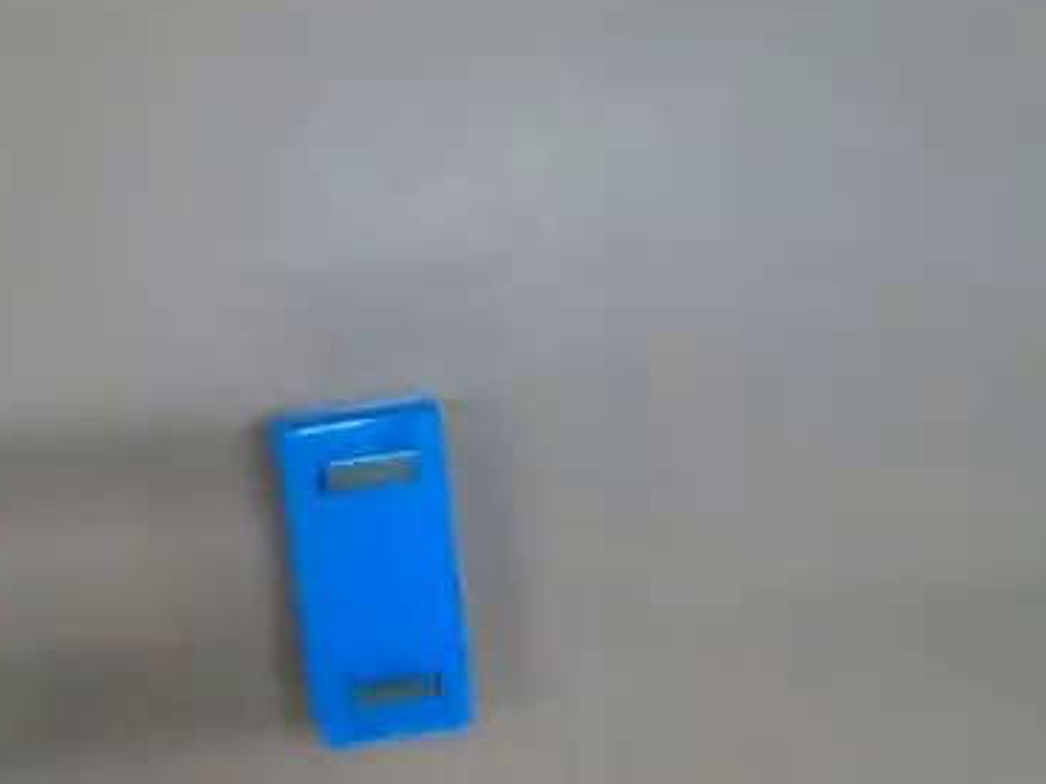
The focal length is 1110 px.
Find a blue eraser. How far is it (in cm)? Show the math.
Location: (374, 571)
Edges: (355, 409), (397, 740)
Size in the image = √((397 - 355)² + (740 - 409)²) = 334 px
Physical size ≈ 11.3 cm
Distance from the camera = focal length × physical size / size in the image = 1110 × 11.3 / 334 = 37.6 cm
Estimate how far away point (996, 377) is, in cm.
39.4
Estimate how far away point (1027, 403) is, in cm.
39.6
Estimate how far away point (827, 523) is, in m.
0.397
